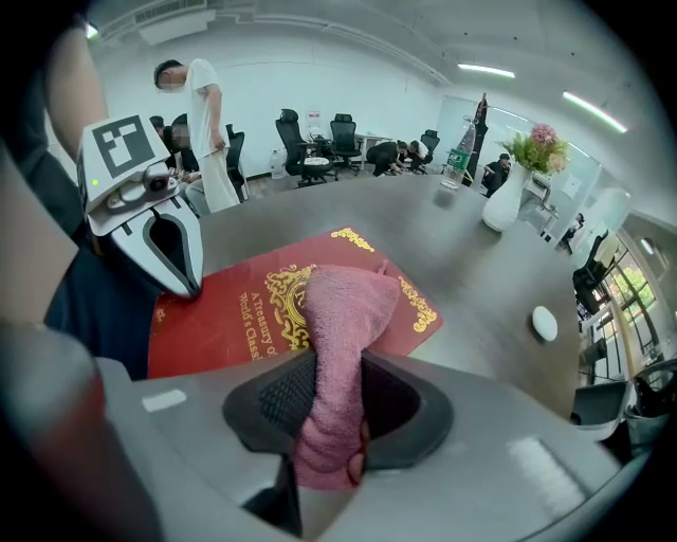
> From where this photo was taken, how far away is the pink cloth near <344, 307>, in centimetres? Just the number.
10.6
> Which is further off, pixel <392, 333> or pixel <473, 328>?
pixel <473, 328>
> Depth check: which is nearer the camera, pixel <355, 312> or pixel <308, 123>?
pixel <355, 312>
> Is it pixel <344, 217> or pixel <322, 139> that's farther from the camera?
pixel <322, 139>
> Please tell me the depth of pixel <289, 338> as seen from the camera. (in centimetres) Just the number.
12.0
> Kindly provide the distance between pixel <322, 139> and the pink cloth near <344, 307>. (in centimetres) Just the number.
254.3
